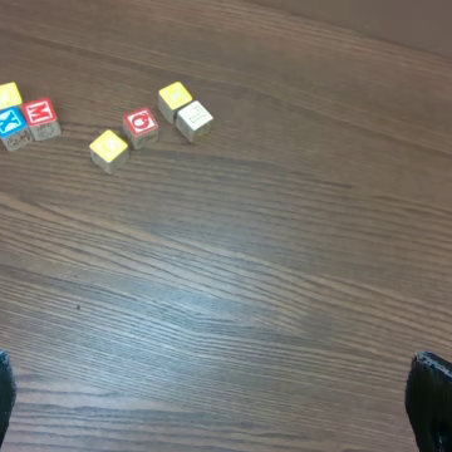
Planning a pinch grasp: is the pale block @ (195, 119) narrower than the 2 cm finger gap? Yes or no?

No

